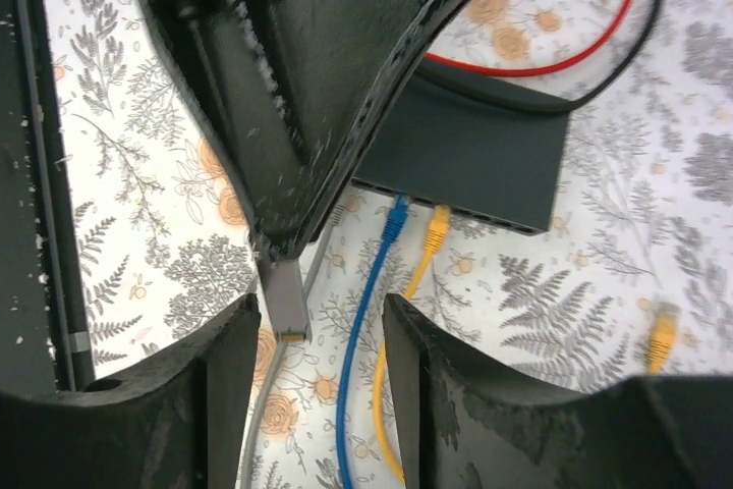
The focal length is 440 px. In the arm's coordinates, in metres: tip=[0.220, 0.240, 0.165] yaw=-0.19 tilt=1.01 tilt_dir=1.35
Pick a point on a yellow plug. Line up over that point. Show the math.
Yellow plug: pixel (664, 331)
Going straight down, the gripper lands at: (311, 307)
Gap right in the image ~ 0.255 m
Gap up in the image ~ -0.019 m
Image right, in the arm's axes = (cos(yaw), sin(yaw)) = (cos(-0.19), sin(-0.19)) = (0.982, -0.189)
Image up, in the arm's axes = (-sin(yaw), cos(yaw)) = (0.189, 0.982)
Move = gap right * image right + gap up * image up = 0.255 * (0.982, -0.189) + (-0.019) * (0.189, 0.982) = (0.247, -0.067) m
New position = tip + move = (0.220, 0.240) + (0.247, -0.067) = (0.467, 0.173) m
Distance to move = sqrt(0.247**2 + (-0.067)**2) = 0.256 m
Lined up already (within 0.02 m)? 0.256 >= 0.02, so no
